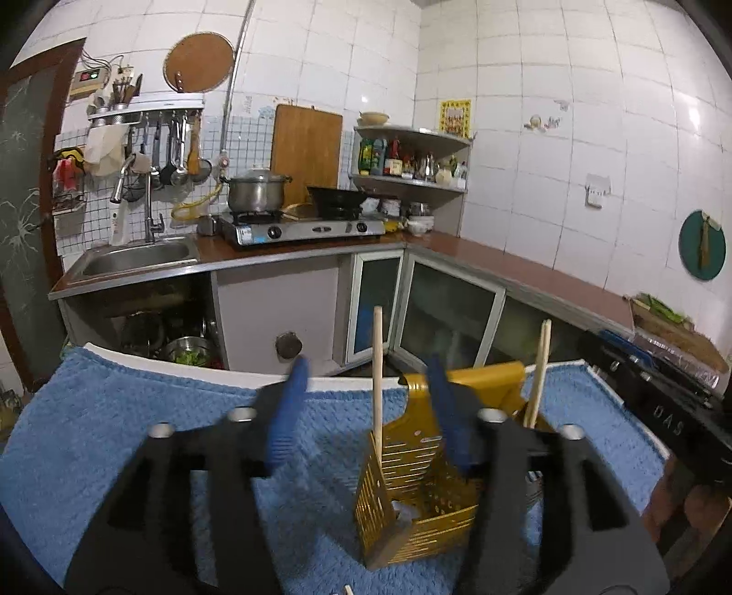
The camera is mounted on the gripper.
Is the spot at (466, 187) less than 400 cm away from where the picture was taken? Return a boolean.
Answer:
True
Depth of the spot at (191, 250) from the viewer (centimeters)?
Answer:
91.9 cm
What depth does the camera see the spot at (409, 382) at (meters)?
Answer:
0.175 m
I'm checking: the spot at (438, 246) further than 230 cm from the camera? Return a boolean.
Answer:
False
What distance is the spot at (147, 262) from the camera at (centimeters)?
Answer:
75.8 cm
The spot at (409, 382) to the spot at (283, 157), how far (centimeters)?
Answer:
149.8 cm
